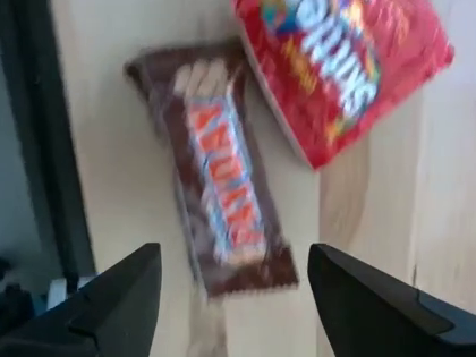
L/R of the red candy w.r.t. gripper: right
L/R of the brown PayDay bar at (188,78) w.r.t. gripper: left
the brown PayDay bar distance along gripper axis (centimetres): 3.5
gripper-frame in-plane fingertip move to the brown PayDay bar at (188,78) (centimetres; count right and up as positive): -1.8, 5.1
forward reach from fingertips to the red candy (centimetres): 4.0
